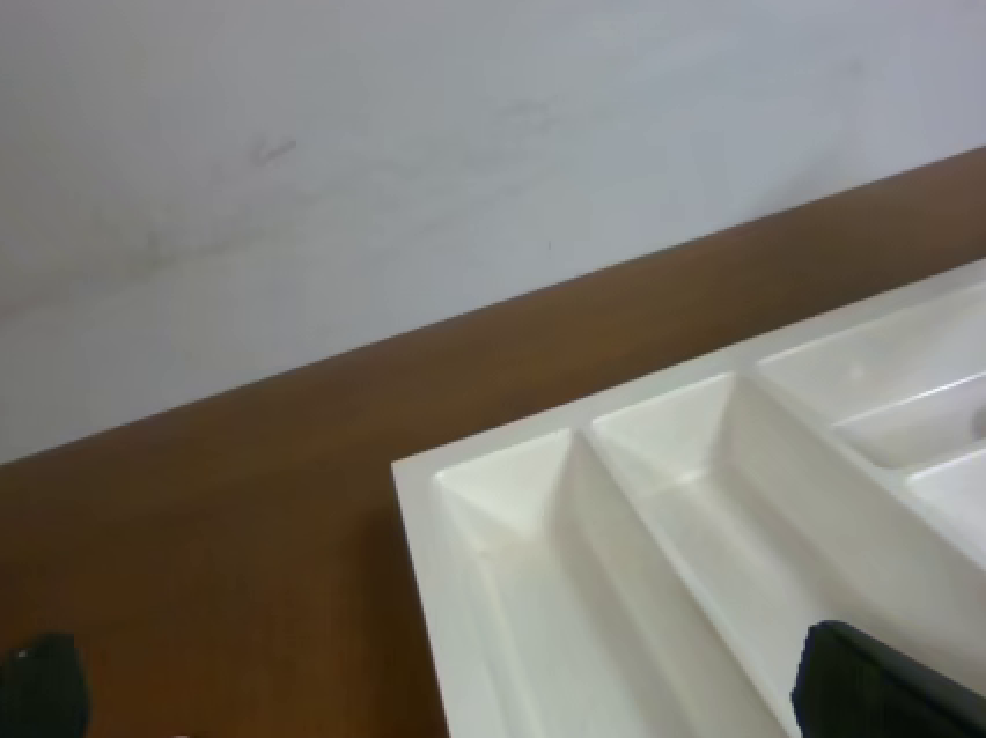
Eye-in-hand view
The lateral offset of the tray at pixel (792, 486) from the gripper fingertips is 0.15 m right.
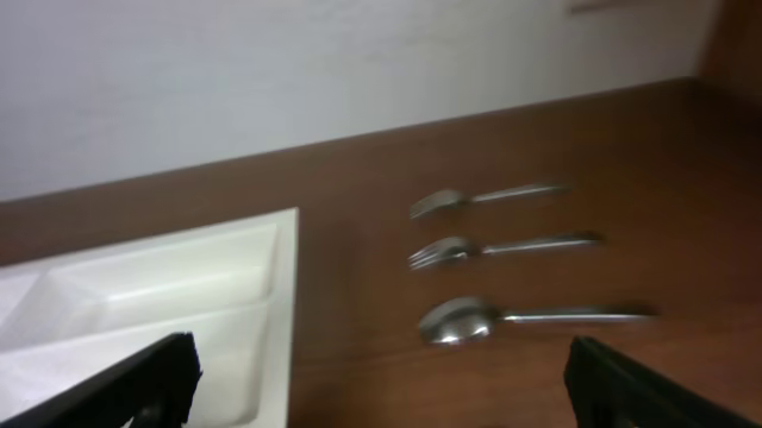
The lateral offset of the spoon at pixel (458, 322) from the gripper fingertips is 0.07 m right.
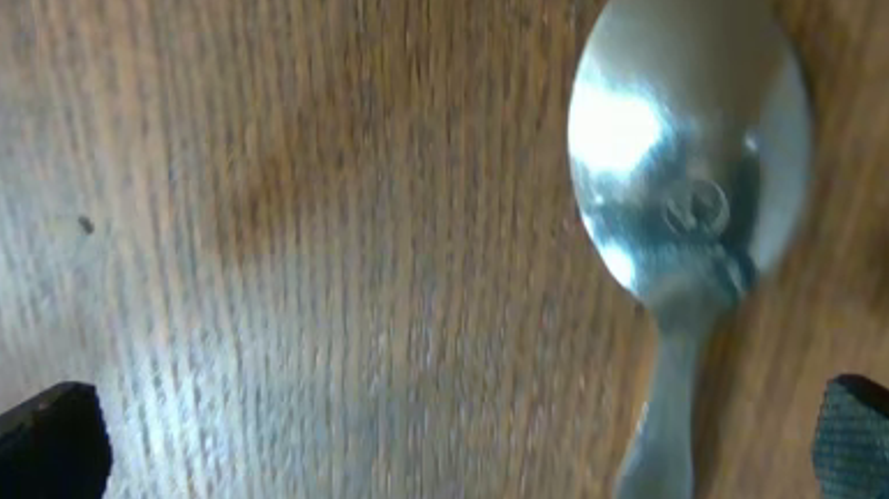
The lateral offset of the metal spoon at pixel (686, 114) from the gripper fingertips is 0.03 m right.
